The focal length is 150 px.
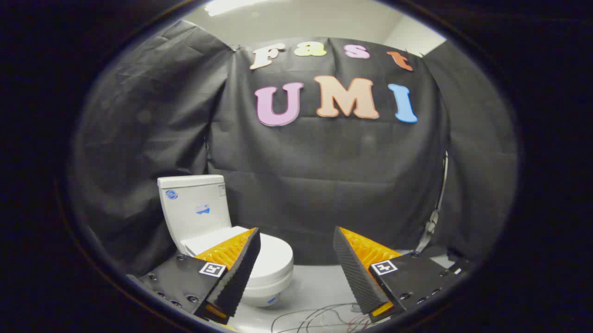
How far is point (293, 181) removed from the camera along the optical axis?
0.791m

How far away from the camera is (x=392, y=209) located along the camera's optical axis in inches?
29.21

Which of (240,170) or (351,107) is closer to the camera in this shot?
(351,107)

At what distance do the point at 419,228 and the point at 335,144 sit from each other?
900 millimetres

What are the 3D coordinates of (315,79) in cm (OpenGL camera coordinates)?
(8.3, 58.9, -68.4)

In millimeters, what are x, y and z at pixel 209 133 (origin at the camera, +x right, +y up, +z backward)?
(-590, 288, -830)

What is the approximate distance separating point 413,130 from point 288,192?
0.812 m

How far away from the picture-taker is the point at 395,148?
0.687m

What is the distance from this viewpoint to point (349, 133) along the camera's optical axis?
71.7cm

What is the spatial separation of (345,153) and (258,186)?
512mm

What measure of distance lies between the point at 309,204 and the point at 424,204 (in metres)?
0.751

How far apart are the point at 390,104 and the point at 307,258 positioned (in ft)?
3.876

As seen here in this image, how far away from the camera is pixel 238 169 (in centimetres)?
83.4

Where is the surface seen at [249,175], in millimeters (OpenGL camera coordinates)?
(-290, -16, -826)

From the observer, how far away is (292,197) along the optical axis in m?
0.805

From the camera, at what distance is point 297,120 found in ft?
2.438

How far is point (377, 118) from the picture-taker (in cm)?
66.4

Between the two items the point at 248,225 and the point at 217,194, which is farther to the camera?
the point at 248,225

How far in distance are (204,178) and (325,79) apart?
2.738 ft

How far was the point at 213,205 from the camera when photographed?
640mm

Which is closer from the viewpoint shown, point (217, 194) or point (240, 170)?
point (217, 194)
